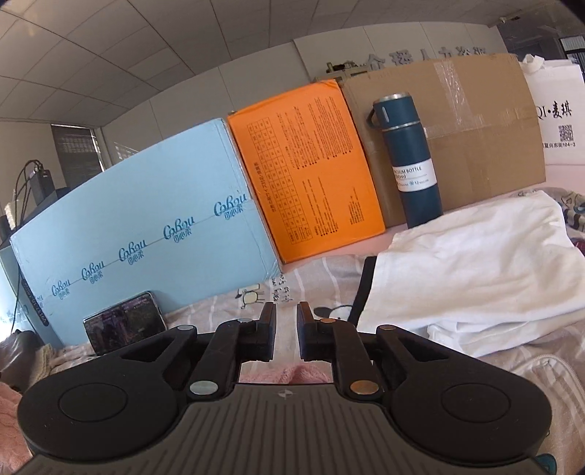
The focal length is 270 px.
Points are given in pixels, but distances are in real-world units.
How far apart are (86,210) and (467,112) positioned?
2.256 ft

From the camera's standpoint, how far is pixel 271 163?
457mm

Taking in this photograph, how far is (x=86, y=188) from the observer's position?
35.5 centimetres

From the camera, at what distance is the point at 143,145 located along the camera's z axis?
370.8 centimetres

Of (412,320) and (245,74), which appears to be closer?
(412,320)

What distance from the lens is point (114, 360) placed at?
0.060 meters

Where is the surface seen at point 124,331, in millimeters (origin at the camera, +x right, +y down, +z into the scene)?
(-268, 150, 391)

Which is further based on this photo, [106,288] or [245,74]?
[245,74]

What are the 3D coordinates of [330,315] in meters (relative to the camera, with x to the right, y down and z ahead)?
(0.051, 0.076, 0.279)

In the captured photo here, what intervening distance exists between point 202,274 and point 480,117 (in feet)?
1.906

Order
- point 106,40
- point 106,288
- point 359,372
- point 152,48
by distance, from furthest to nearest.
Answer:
1. point 152,48
2. point 106,40
3. point 106,288
4. point 359,372

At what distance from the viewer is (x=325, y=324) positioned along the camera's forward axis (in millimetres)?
97

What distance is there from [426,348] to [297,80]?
4302 millimetres

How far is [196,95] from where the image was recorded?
356.6cm

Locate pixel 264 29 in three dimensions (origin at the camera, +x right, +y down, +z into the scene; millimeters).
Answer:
(-234, -2821, 2788)

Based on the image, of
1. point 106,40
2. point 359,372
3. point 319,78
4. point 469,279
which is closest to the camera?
point 359,372

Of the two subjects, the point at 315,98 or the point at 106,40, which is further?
the point at 106,40

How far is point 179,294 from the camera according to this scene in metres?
0.426

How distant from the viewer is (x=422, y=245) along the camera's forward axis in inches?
11.54

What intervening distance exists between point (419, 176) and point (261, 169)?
0.261 metres

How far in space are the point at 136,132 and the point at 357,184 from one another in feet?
14.327

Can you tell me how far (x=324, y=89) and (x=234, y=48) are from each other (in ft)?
12.265

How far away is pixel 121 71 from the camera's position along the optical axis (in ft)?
7.707
